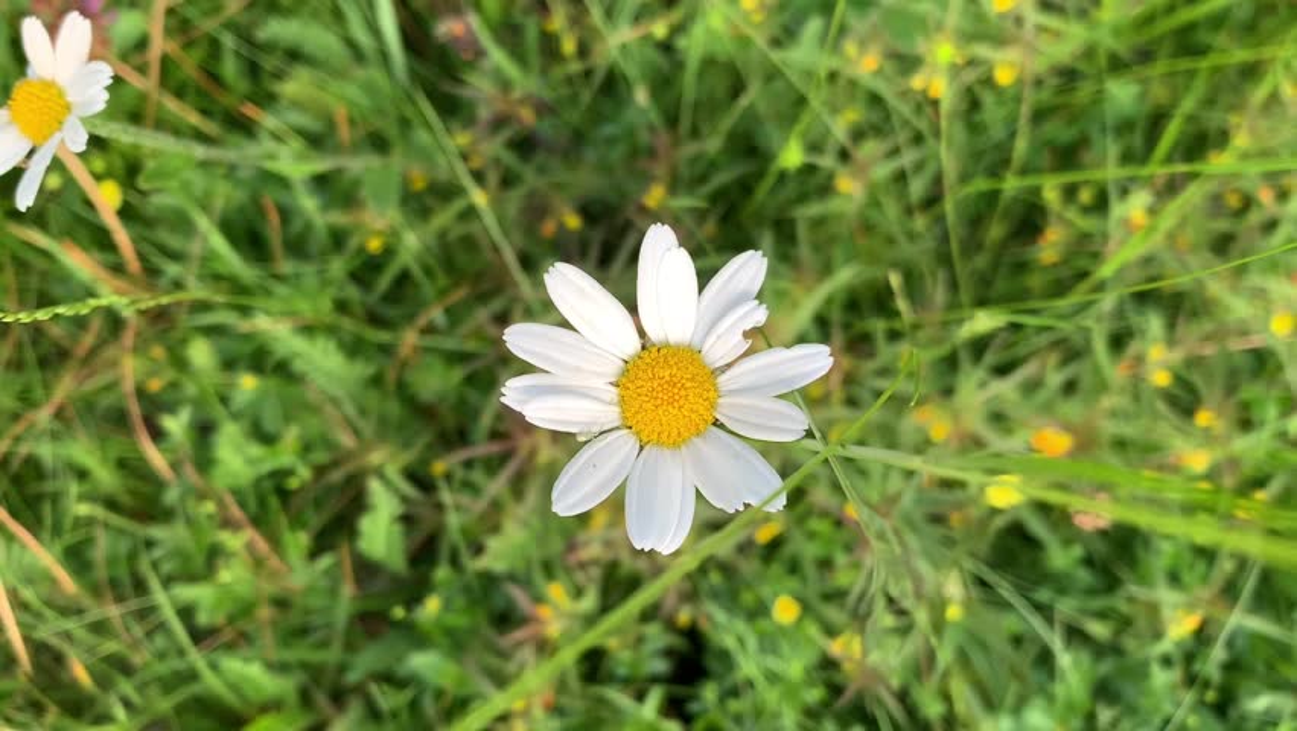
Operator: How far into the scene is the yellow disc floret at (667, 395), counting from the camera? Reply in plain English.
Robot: The camera is separated from the yellow disc floret at (667, 395) by 0.127 m.
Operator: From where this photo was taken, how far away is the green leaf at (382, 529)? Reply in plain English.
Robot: The distance from the camera to the green leaf at (382, 529) is 0.178 m.
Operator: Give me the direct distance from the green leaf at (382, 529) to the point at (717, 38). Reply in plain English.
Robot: As the crow flies, the green leaf at (382, 529) to the point at (717, 38) is 0.096 m.
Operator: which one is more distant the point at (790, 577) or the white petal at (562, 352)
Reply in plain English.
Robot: Between the white petal at (562, 352) and the point at (790, 577), the one that lies farther from the camera is the point at (790, 577).
